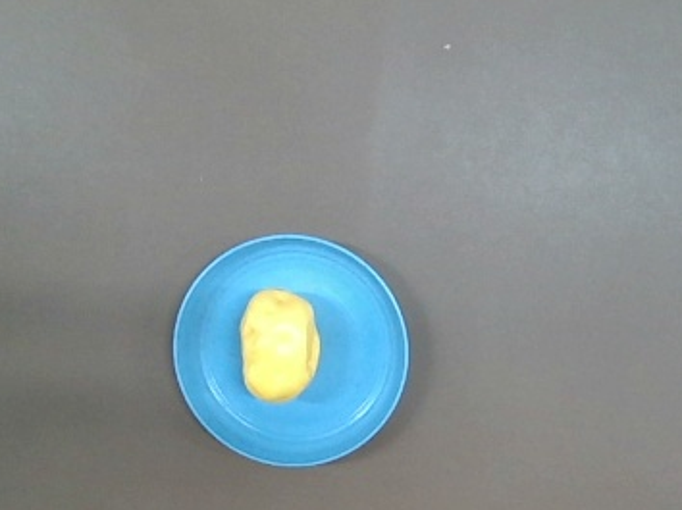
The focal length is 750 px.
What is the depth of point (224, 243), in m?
0.640
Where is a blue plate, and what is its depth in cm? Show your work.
Pixel: (351, 399)
Edges: (174, 351), (407, 351)
Size in the image = 407 - 174 = 233 px
Physical size: about 19.9 cm
Depth = focal length * physical size / size in the image = 750 * 19.9 / 233 = 64.1 cm
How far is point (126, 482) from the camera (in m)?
0.677
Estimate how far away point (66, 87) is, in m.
0.623
